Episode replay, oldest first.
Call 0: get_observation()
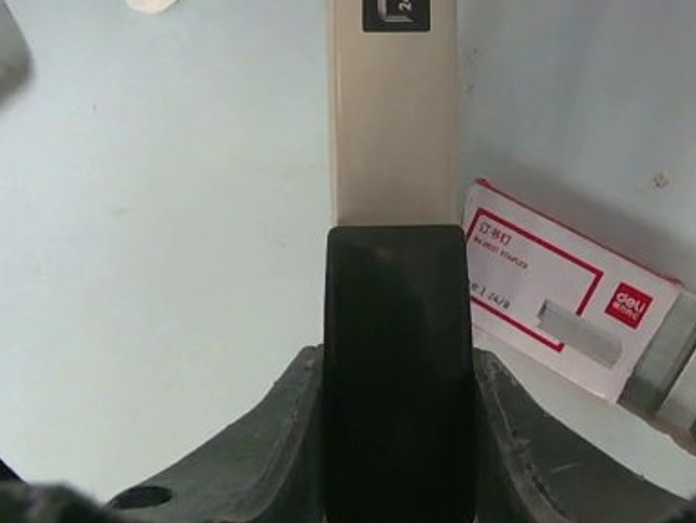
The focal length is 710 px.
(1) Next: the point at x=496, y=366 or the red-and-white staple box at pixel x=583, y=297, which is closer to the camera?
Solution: The point at x=496, y=366
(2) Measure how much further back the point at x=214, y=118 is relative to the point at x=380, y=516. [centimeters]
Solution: Roughly 14.8 centimeters
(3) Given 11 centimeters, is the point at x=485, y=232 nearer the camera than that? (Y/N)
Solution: N
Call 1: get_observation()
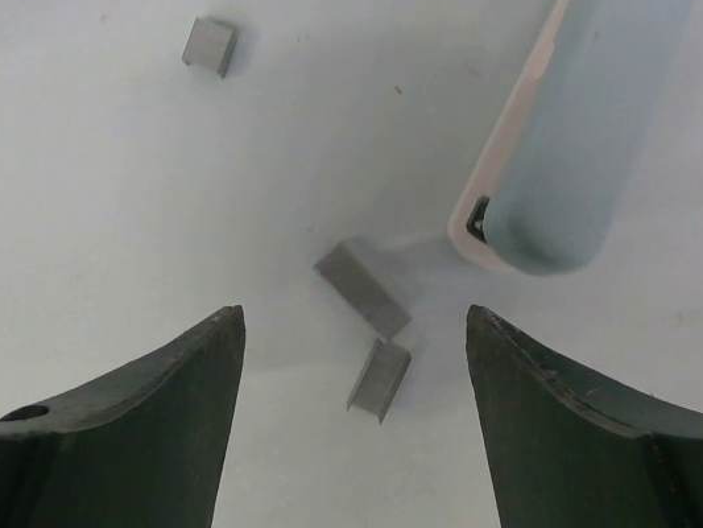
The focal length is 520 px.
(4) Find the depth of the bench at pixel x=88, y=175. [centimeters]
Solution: Roughly 17.2 centimeters
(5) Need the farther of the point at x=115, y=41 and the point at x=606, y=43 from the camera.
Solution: The point at x=115, y=41
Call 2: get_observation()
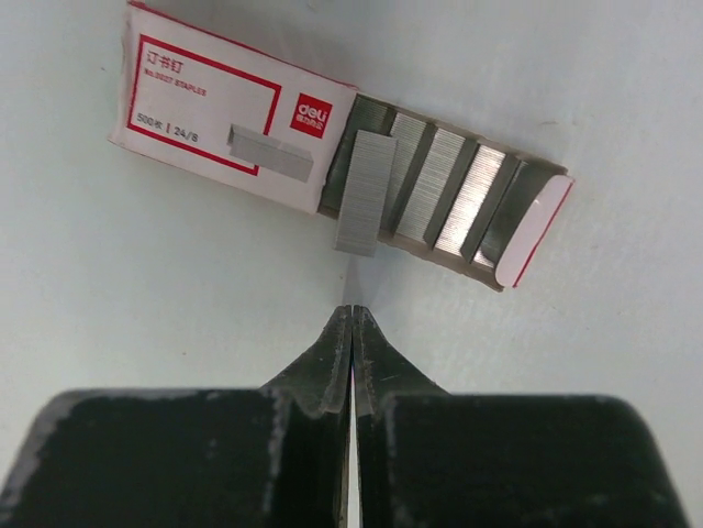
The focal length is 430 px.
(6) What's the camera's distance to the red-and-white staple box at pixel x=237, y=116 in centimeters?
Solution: Roughly 12.1 centimeters
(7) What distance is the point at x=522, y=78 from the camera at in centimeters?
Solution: Roughly 12.3 centimeters
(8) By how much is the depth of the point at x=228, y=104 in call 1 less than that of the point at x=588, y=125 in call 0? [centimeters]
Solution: 2.7 centimeters
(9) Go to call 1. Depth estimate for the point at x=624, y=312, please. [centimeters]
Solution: Roughly 18.4 centimeters
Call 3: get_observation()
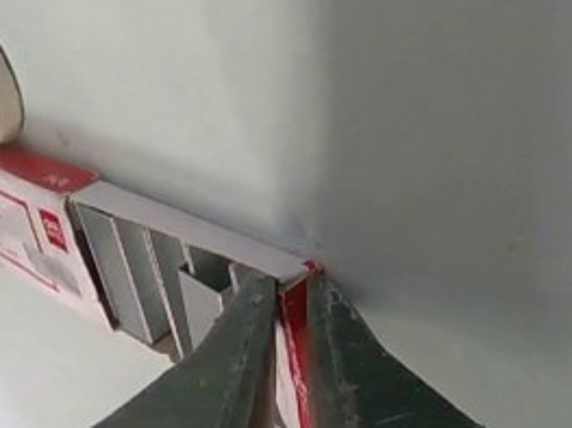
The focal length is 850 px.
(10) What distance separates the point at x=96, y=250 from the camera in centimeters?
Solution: Roughly 18.9 centimeters
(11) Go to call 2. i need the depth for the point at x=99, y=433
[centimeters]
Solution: Roughly 3.2 centimeters
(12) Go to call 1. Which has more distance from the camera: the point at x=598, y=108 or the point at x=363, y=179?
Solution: The point at x=363, y=179
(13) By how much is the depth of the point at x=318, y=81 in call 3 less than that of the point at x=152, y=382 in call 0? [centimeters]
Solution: 16.9 centimeters
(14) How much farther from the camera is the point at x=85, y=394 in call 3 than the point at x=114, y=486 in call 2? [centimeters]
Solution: 26.1 centimeters
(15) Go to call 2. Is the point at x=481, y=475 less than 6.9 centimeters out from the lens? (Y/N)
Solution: Y
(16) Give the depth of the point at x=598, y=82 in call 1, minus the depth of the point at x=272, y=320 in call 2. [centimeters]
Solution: -2.4 centimeters
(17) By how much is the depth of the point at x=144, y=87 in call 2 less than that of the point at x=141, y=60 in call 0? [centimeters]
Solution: 16.9 centimeters
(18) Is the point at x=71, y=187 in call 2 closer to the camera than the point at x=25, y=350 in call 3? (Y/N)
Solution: Y
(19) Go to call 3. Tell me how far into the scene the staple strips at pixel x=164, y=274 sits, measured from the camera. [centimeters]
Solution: Roughly 17.2 centimeters
